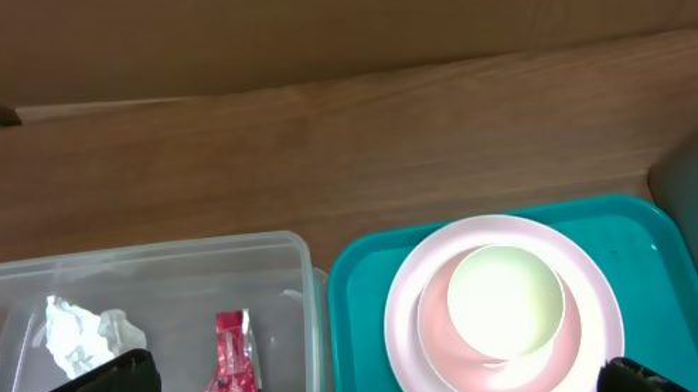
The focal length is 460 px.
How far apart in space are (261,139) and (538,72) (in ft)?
0.994

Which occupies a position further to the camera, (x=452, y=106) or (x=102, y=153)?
(x=102, y=153)

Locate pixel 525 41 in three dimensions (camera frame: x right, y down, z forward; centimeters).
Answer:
(18.7, -16.3, 47.9)

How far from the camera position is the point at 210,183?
49.4 cm

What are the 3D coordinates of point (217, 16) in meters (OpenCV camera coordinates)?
(-0.125, -0.172, 0.455)

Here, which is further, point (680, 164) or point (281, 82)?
point (281, 82)

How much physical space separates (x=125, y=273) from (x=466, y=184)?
1.052ft

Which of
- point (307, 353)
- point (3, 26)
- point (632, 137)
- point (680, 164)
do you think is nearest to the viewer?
point (307, 353)

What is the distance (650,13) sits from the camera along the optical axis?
0.444m

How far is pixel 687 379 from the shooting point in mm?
329

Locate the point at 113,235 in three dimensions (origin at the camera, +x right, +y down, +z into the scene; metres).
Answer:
(-0.241, 0.041, 0.489)

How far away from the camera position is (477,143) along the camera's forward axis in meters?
0.454

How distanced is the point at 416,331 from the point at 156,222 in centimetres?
29.1

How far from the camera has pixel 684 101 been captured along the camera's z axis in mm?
431

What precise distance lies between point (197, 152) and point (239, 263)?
0.182 meters

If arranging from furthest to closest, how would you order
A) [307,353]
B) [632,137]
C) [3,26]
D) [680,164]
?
[3,26]
[632,137]
[680,164]
[307,353]

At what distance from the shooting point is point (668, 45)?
0.460 meters

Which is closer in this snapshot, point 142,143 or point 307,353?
point 307,353

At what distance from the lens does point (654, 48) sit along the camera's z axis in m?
0.461

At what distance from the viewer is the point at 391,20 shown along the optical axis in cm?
45.3

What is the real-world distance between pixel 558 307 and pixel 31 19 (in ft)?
1.786

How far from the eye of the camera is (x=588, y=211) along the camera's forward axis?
39.2 centimetres

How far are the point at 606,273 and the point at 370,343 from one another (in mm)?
210
